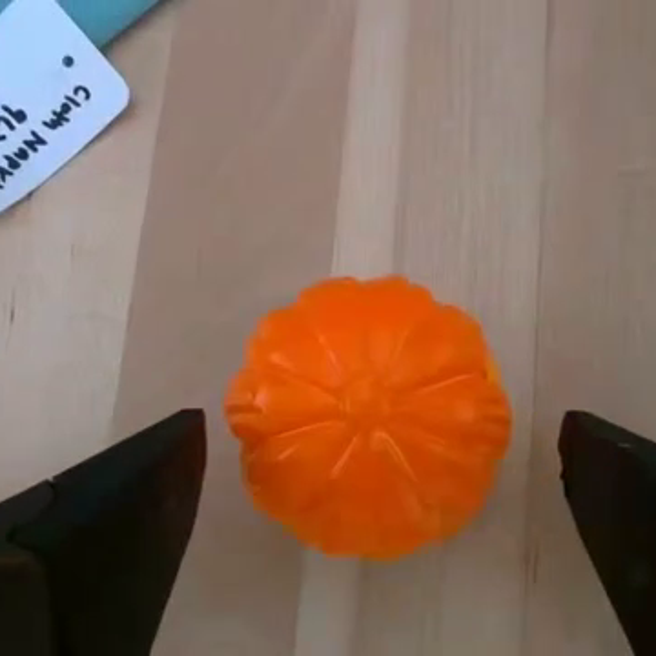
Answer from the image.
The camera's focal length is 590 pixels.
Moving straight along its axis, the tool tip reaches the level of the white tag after six centimetres.
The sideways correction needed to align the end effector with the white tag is nine centimetres to the left.
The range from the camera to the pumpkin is nine centimetres.
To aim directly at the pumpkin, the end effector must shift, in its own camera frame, up.
